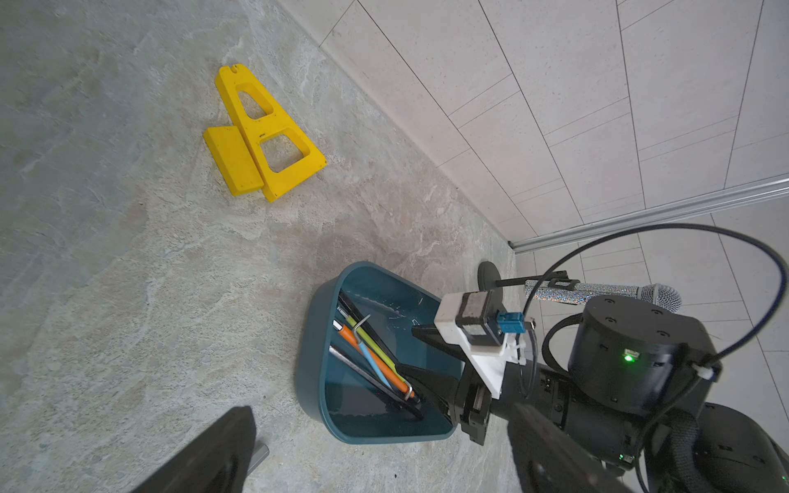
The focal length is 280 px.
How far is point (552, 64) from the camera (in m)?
0.422
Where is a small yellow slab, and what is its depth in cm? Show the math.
Location: (232, 160)
Endpoints: (217, 166), (247, 152)
Apparent size = sqrt((247 - 217)^2 + (166 - 152)^2) = 33 px
Physical size ≈ 3.1 cm
Depth = focal length * physical size / apparent size = 280 * 3.1 / 33 = 26.3 cm
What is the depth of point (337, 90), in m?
0.411
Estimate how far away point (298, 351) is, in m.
0.289
